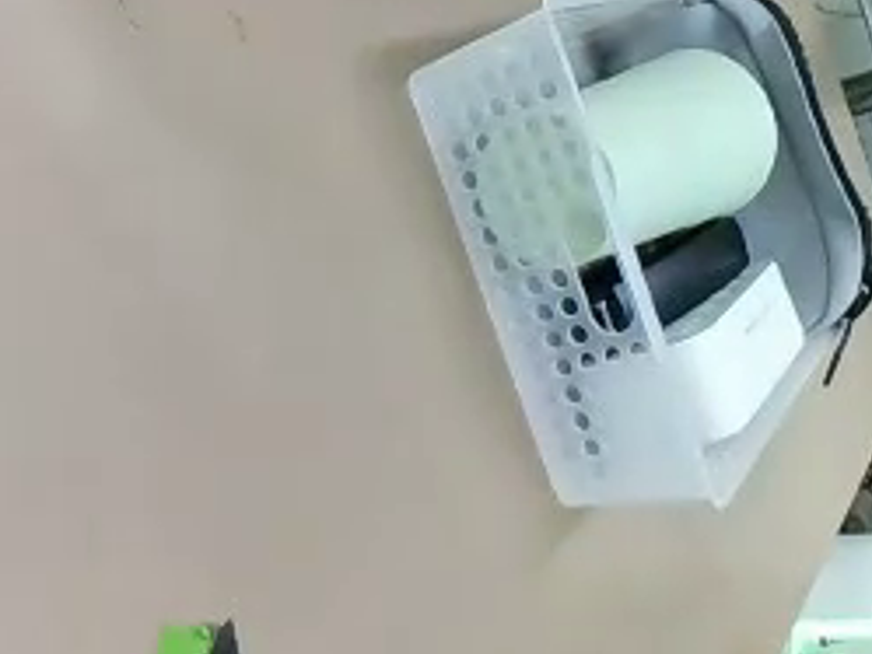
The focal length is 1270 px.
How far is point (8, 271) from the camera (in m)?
0.322
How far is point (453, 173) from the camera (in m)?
0.512
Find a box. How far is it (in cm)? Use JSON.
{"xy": [751, 351], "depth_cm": 57.1}
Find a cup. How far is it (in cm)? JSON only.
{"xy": [677, 131], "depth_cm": 54.7}
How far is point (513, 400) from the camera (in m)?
0.521
